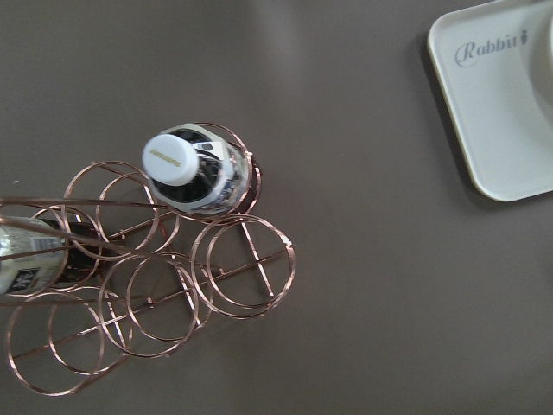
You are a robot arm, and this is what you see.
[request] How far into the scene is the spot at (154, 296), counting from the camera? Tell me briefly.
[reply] The depth of the spot at (154, 296) is 17.8 inches.
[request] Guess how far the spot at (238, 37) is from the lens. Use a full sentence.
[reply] The photo places the spot at (238, 37) at a depth of 18.8 inches.
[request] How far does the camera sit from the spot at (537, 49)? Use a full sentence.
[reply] Seen from the camera, the spot at (537, 49) lies at a depth of 17.8 inches.
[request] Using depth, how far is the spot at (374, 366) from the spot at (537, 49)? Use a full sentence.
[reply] distance from the spot at (374, 366) to the spot at (537, 49) is roughly 15.7 inches
